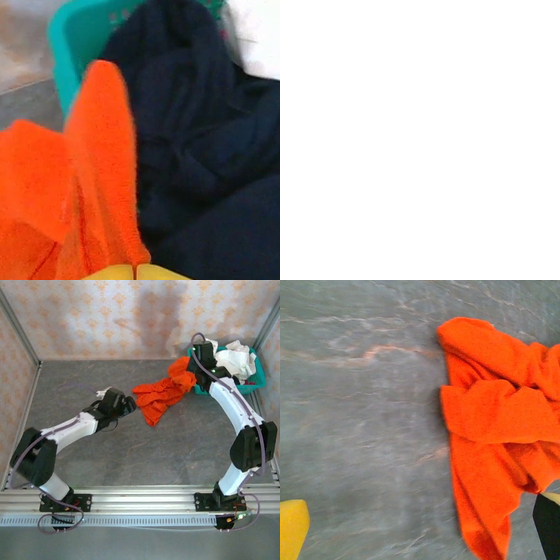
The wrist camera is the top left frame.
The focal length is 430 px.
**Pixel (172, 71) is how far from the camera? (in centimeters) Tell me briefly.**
Pixel (172, 71) has a depth from the camera of 30.5 cm.

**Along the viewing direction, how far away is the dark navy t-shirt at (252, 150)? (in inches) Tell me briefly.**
The dark navy t-shirt at (252, 150) sits 10.7 in from the camera.

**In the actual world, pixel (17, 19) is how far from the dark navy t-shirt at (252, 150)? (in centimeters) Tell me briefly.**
The distance of pixel (17, 19) from the dark navy t-shirt at (252, 150) is about 24.7 cm.

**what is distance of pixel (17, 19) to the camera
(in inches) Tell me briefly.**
The camera sees pixel (17, 19) at a depth of 15.3 in.

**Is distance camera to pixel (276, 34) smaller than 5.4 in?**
No

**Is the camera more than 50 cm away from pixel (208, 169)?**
No

